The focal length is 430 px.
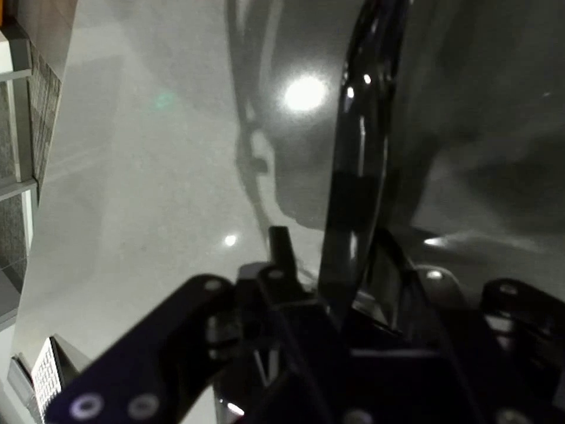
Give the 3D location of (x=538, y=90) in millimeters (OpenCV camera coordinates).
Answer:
(76, -36, 134)

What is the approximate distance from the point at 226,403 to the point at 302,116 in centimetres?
12.2

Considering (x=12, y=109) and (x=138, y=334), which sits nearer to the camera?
(x=138, y=334)

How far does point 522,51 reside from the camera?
0.433 ft

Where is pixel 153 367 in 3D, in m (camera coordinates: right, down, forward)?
(-0.026, 0.032, 0.087)

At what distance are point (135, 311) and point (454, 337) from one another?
0.351 m

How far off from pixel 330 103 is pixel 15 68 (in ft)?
7.874

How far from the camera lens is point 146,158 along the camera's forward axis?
27.4 cm

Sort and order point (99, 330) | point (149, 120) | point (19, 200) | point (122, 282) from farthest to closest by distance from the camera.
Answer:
point (19, 200) > point (99, 330) > point (122, 282) > point (149, 120)

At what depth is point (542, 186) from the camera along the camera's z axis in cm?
14.4

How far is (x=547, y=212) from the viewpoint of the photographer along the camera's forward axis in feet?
0.483

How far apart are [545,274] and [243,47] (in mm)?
148

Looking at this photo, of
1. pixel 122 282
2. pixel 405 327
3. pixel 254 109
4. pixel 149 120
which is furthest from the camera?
pixel 122 282

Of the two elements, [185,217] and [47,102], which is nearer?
[185,217]

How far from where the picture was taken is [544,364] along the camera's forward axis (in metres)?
0.117

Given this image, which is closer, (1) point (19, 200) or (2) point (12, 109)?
(2) point (12, 109)

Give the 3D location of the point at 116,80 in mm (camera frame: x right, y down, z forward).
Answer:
(-102, -80, 259)

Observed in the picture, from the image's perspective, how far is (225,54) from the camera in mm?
198

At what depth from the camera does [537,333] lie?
112 millimetres

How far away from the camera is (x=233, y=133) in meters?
0.218

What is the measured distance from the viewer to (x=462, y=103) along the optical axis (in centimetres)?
14.8

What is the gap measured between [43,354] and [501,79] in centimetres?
77.9

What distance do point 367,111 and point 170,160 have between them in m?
0.148
